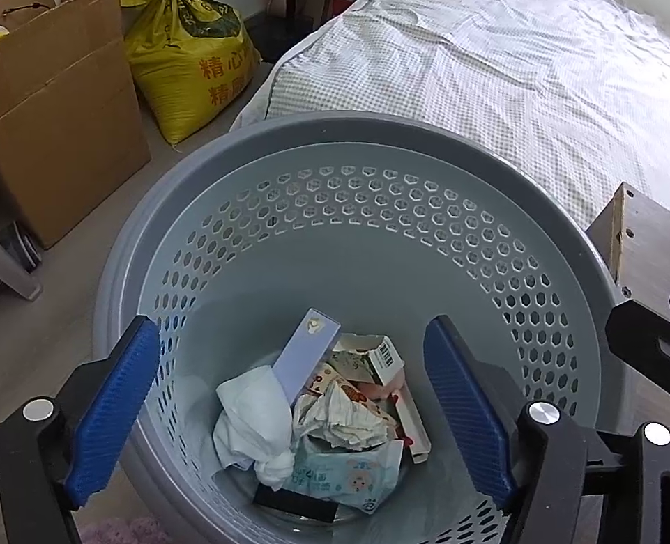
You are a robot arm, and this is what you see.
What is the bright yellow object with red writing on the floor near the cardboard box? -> It is a yellow sack with red Chinese characters on it.
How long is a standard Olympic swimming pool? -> A standard Olympic swimming pool is 50 metres long.
Determine whether the spot at x=42, y=374 is positioned farther from the camera than the bed at x=533, y=61. -> yes
Please tell me the depth of the spot at x=194, y=80 as seen from the camera. Roughly is fine. Reply in plain English. -> Somewhere near 104 centimetres.
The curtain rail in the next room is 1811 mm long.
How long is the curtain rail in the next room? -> The curtain rail in the next room is 1811 mm long.
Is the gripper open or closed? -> Open
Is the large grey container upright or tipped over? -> Upright
